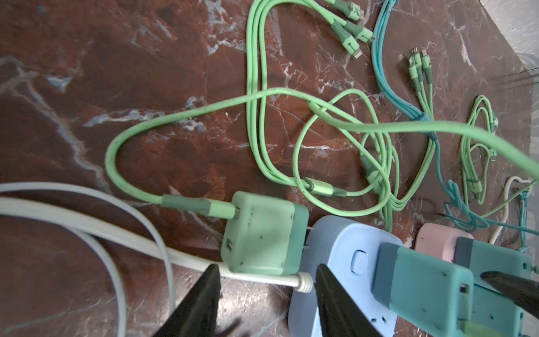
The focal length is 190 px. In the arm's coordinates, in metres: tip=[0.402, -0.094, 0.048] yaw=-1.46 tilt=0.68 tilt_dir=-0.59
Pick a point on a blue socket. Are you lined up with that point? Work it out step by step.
Blue socket: pixel (344, 242)
Spot straight below the gripper: (256, 265)
Offset right in the image ≈ 0.065 m
Offset up in the image ≈ 0.003 m
Image right, in the arm's axes = (cos(yaw), sin(yaw)) = (cos(-1.46), sin(-1.46)) = (0.111, -0.994)
Image up, in the arm's axes = (-sin(yaw), cos(yaw)) = (0.994, 0.111)
Move = offset right * image right + offset up * image up = 0.065 * (0.111, -0.994) + 0.003 * (0.994, 0.111) = (0.010, -0.064) m
Goal = tip + move = (0.402, -0.094) + (0.010, -0.064) = (0.412, -0.158) m
Length of the move = sqrt(0.010^2 + (-0.064)^2) = 0.065 m
Lined up (within 0.02 m)? 0.065 >= 0.02, so no
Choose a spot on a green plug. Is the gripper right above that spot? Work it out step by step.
Green plug: pixel (262, 233)
Spot straight below the gripper: (256, 265)
Offset right in the image ≈ 0.004 m
Offset up in the image ≈ 0.017 m
Image right, in the arm's axes = (cos(yaw), sin(yaw)) = (cos(-1.46), sin(-1.46)) = (0.111, -0.994)
Image up, in the arm's axes = (-sin(yaw), cos(yaw)) = (0.994, 0.111)
Move = offset right * image right + offset up * image up = 0.004 * (0.111, -0.994) + 0.017 * (0.994, 0.111) = (0.017, -0.002) m
Goal = tip + move = (0.402, -0.094) + (0.017, -0.002) = (0.419, -0.096) m
Length of the move = sqrt(0.017^2 + (-0.002)^2) = 0.017 m
Lined up (within 0.02 m)? 0.017 < 0.02, so yes
